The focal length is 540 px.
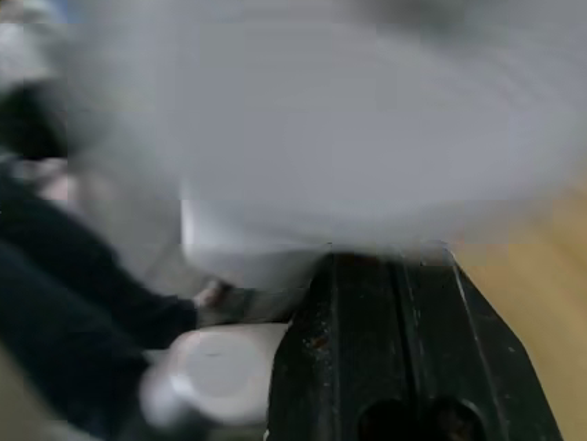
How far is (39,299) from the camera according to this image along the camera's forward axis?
2.832ft

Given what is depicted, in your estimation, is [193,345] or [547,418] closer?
[547,418]

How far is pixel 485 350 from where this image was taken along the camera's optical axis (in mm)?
63

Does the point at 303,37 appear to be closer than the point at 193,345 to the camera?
Yes

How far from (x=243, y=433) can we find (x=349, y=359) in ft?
0.105

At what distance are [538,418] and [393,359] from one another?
1.7cm

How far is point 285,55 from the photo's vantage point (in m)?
0.066

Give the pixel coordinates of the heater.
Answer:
(401, 53)

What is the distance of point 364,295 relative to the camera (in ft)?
0.228

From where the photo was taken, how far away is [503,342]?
6.4 cm

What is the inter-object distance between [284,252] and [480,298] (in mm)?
26

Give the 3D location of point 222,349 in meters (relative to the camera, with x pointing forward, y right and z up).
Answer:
(0.085, -0.011, -0.020)

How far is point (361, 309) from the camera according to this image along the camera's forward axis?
6.8 cm

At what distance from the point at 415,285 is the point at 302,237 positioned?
0.016m

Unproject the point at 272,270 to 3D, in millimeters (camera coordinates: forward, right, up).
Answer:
(78, -3, -7)

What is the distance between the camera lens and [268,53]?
0.066m

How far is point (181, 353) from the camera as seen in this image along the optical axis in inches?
3.38

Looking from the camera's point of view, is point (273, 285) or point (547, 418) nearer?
point (547, 418)
